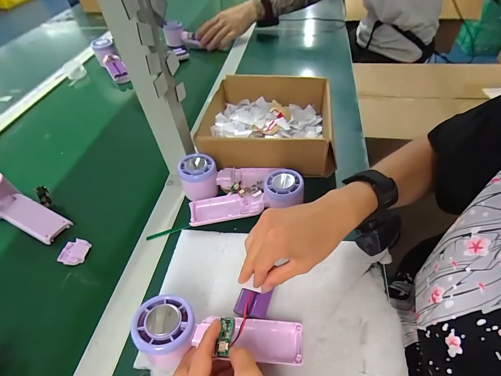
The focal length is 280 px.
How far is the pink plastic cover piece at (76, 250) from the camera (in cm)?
39.1
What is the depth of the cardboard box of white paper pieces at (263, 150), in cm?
50.9
